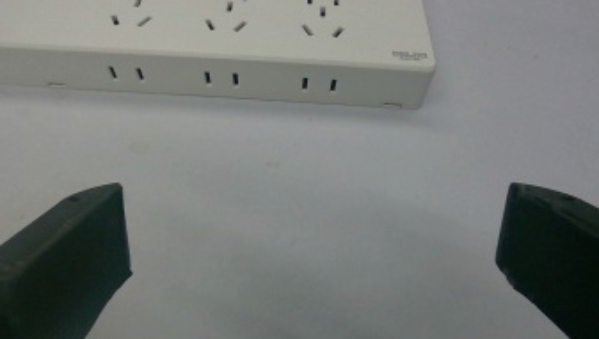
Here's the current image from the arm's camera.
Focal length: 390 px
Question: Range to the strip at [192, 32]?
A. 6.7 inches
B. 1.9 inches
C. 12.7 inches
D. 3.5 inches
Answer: A.

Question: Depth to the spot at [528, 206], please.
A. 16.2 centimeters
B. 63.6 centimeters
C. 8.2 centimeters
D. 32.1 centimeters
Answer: C.

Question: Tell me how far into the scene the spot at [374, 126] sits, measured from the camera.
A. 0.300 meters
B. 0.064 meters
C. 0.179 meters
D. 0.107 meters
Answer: C.

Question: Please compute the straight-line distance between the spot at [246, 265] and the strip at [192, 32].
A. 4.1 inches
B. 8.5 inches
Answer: A.

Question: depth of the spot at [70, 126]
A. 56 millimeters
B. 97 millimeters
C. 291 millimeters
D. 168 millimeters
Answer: D.

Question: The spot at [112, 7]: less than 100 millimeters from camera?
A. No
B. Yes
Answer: A.

